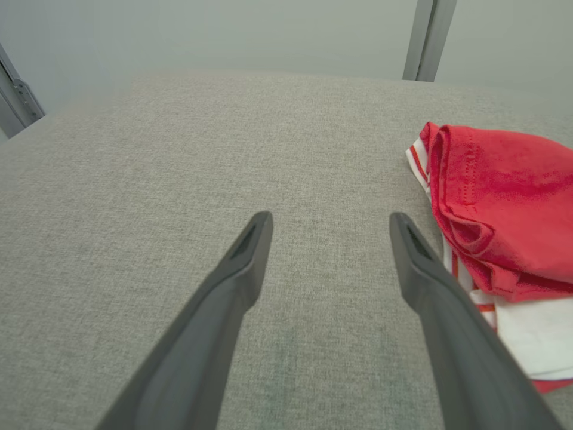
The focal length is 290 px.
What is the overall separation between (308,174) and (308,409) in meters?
0.154

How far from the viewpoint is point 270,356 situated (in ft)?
0.477

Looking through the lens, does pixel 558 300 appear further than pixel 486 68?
No

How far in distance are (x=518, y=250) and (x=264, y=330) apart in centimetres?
13.2

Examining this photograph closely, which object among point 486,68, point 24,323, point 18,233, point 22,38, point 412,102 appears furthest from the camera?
point 22,38

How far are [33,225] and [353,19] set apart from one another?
25.10 inches

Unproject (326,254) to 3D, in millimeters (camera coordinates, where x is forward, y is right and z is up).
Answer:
(177, 25, -24)

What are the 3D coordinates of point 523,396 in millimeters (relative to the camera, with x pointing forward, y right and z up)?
(47, 43, -33)

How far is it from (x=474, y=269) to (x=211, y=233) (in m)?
0.155

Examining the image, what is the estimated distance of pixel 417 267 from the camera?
0.076m

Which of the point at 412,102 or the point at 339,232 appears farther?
the point at 412,102

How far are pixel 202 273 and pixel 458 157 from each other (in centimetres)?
17.0

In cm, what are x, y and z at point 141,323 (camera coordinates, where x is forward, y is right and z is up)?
(16.1, -7.5, -5.6)

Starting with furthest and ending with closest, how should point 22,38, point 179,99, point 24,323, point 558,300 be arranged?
point 22,38
point 179,99
point 24,323
point 558,300

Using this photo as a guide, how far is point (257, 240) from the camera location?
0.089m

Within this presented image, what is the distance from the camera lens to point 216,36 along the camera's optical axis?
2.123 ft

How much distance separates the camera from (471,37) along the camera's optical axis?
55.8cm

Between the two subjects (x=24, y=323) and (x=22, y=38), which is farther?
(x=22, y=38)

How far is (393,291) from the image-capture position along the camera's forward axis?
0.158 meters

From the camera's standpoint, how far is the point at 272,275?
0.172 m

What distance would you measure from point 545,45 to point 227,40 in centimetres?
70.5

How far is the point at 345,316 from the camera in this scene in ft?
0.501

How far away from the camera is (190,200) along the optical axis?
21.6cm
